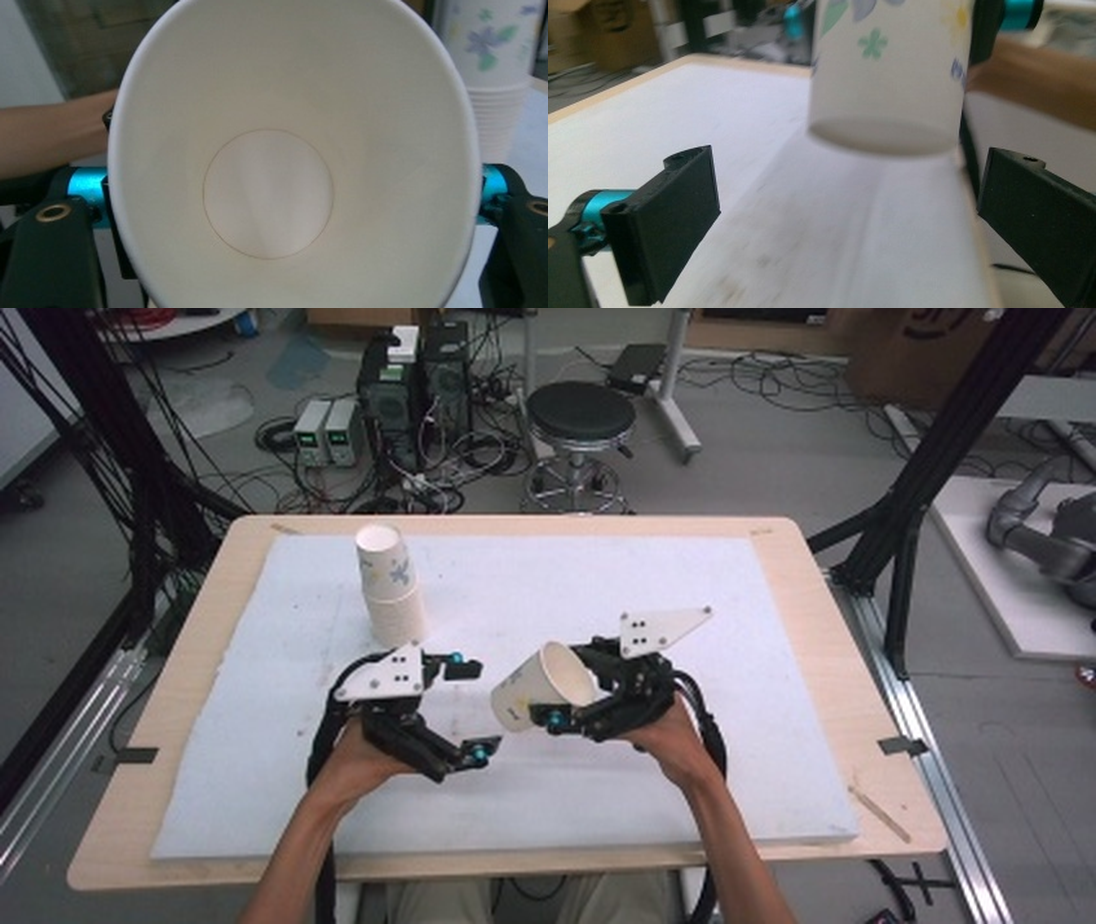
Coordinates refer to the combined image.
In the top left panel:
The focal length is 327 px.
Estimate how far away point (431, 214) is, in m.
0.08
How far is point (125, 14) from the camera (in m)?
2.25
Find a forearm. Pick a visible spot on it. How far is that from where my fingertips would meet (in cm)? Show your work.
Where the fingertips would meet: pixel (277, 187), depth ~ 11.2 cm
Forearm: pixel (17, 143), depth ~ 36.6 cm
Forward = object depth - fingertip depth = 36.6 - 11.2 = 25.4 cm
Right of the fingertips ~ -27.4 cm
Down from the fingertips ~ -3.1 cm
Distance = sqrt(forward**2 + right**2 + down**2) = sqrt(25.4**2 + (-27.4)**2 + (-3.1)**2) = 37.5 cm
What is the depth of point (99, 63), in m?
2.32
